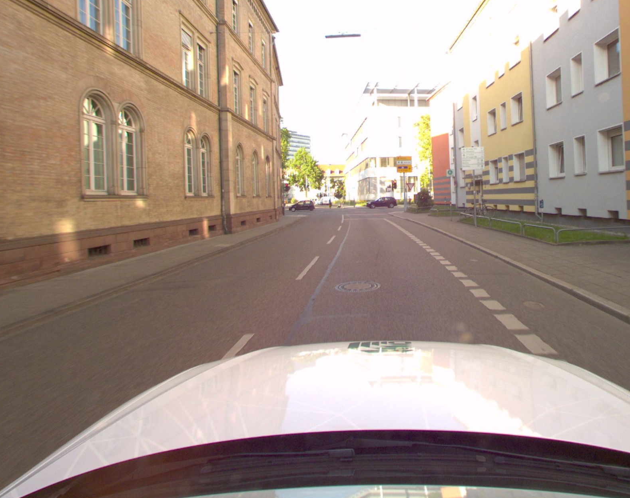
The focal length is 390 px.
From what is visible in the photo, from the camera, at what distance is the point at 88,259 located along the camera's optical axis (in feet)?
34.8

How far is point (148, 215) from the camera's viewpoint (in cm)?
1328

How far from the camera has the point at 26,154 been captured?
8796 millimetres

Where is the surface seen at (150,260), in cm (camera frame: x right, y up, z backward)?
(-445, -23, -1178)

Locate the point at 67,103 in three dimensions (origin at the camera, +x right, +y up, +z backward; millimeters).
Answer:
(-5741, 3432, -9778)

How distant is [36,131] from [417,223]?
57.9ft

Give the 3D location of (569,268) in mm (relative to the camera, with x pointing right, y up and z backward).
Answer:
(4786, -392, -6754)

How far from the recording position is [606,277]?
5.85 metres

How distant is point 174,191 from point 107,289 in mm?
7321

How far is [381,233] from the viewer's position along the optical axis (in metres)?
16.2

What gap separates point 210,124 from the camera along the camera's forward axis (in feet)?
58.5

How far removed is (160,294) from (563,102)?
46.4 feet

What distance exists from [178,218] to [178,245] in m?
1.05

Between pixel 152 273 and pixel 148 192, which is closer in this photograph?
pixel 152 273

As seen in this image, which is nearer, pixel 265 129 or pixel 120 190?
pixel 120 190

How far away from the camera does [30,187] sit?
8.97 m

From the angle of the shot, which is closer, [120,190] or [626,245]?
[626,245]

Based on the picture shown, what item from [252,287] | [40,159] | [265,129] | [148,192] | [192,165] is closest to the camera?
[252,287]

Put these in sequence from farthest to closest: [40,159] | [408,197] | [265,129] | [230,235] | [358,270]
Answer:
[408,197] > [265,129] > [230,235] > [40,159] > [358,270]

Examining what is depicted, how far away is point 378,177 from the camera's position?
221 ft

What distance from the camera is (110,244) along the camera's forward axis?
1143cm

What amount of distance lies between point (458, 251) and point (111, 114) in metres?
10.3

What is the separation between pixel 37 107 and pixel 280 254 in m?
6.41
